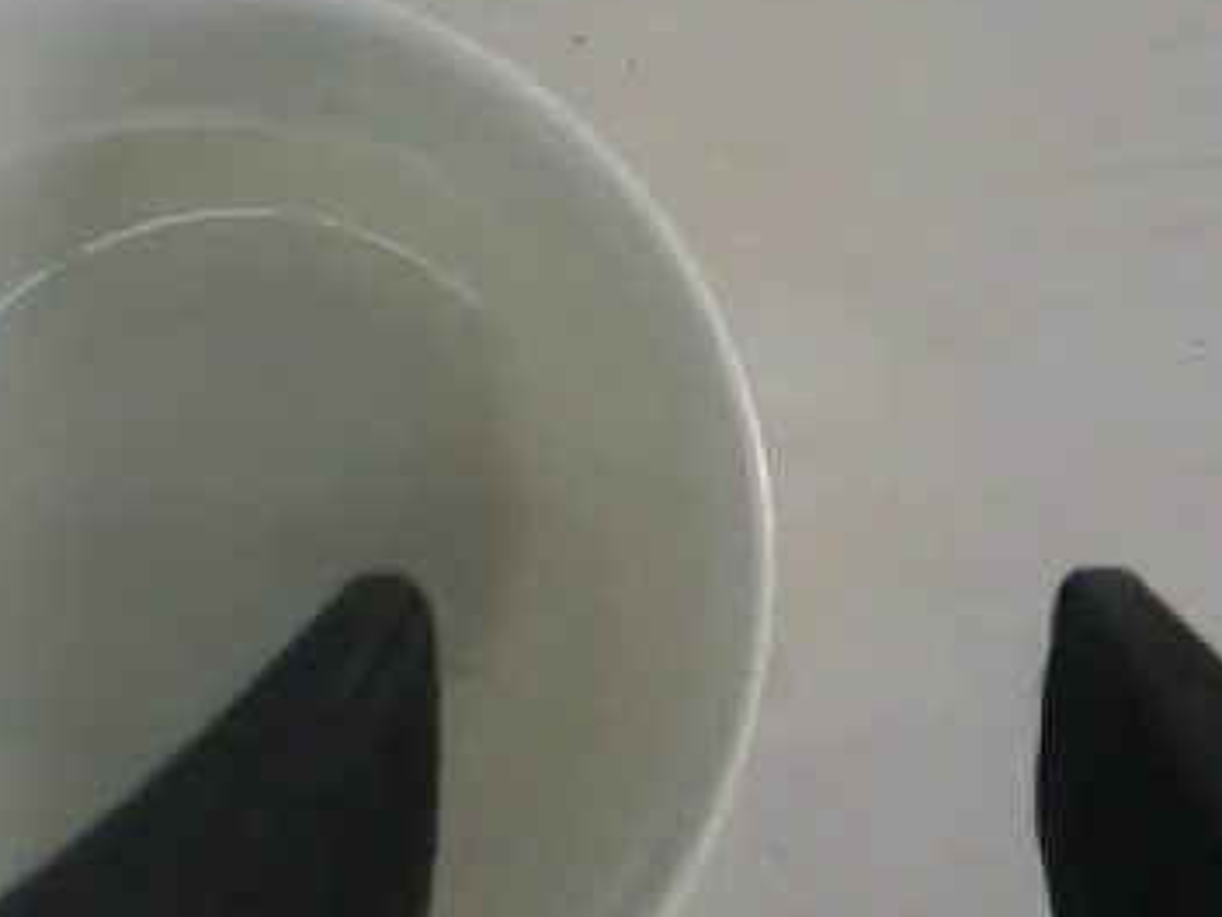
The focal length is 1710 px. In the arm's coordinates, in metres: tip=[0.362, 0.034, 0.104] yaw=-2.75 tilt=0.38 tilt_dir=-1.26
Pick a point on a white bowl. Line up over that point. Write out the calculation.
White bowl: at (130, 307)
Spot straight below the gripper: (719, 547)
Error right in the picture: about -0.076 m
Error up in the picture: about 0.025 m
Picture right, in the arm's axes = (cos(yaw), sin(yaw)) = (cos(-2.75), sin(-2.75)) = (-0.924, -0.382)
Picture up, in the arm's axes = (-sin(yaw), cos(yaw)) = (0.382, -0.924)
Move = error right * picture right + error up * picture up = -0.076 * (-0.924, -0.382) + 0.025 * (0.382, -0.924) = (0.080, 0.006) m
Target = tip + move = (0.362, 0.034) + (0.080, 0.006) = (0.442, 0.040) m
Length of the move = sqrt(0.080^2 + 0.006^2) = 0.080 m
Lined up to begin with (within 0.02 m)? 0.080 >= 0.02, so no
